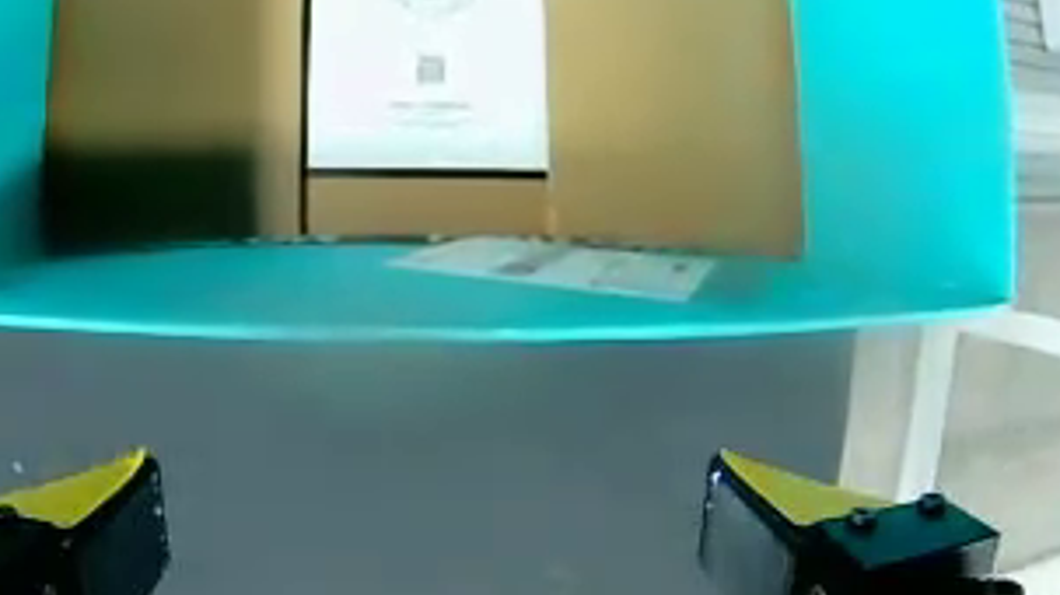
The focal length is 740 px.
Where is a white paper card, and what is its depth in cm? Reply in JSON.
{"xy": [425, 54], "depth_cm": 34.5}
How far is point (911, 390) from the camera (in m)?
1.14
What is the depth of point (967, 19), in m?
0.21
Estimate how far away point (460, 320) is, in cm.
20.0
